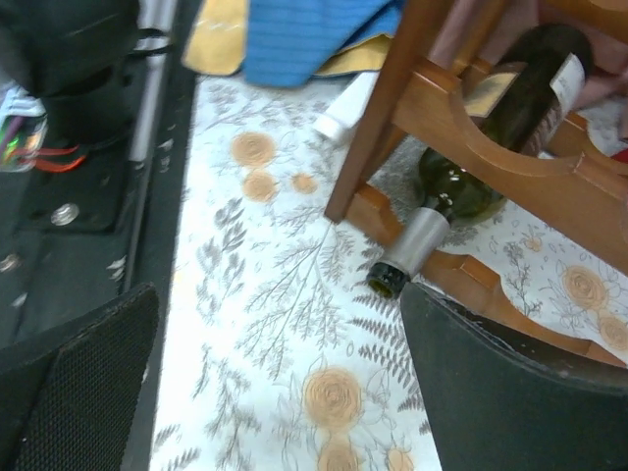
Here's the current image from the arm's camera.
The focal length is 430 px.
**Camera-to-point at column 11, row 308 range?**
26.5cm

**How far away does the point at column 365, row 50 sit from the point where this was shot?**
41.9cm

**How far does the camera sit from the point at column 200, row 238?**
31.9cm

